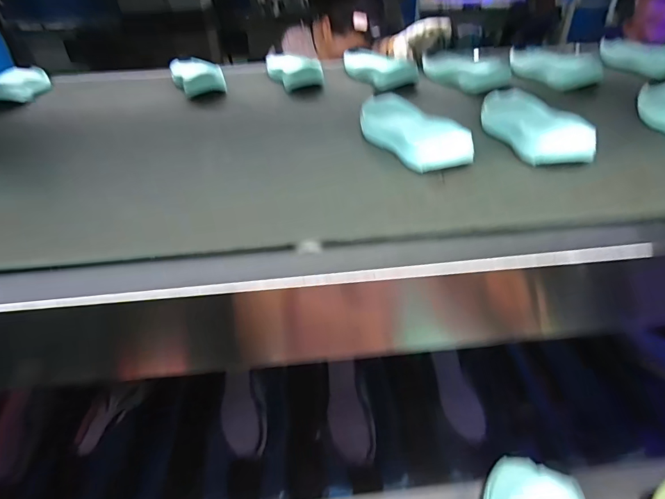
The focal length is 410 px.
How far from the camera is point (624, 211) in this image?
1.340 ft

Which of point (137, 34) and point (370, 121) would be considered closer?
point (370, 121)

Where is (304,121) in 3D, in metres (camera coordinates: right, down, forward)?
(-0.045, -0.202, 0.643)

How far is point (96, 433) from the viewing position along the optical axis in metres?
0.683

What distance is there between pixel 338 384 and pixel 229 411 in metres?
0.195

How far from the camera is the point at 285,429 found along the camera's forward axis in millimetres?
712

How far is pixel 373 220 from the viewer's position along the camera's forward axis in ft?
1.343

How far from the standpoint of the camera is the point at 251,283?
12.48 inches

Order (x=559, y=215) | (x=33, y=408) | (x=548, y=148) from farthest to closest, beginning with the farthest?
(x=33, y=408), (x=548, y=148), (x=559, y=215)

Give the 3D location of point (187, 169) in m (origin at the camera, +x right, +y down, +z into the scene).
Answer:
(-0.191, -0.105, 0.541)

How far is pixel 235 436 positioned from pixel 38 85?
0.790m

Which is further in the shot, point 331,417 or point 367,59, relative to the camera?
point 367,59

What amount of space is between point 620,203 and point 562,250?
15.0 cm

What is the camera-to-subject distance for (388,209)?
1.391 ft

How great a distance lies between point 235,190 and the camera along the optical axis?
557 mm

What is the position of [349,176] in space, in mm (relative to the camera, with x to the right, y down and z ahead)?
(22, -91, 509)

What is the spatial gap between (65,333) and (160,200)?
0.756ft

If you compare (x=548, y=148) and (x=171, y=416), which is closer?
(x=548, y=148)

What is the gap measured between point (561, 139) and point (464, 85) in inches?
13.77

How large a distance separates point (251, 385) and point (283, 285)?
479 millimetres

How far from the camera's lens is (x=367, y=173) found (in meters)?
0.505

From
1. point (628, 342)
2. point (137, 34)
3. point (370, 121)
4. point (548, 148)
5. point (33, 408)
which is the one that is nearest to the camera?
point (548, 148)

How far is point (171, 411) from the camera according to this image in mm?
762
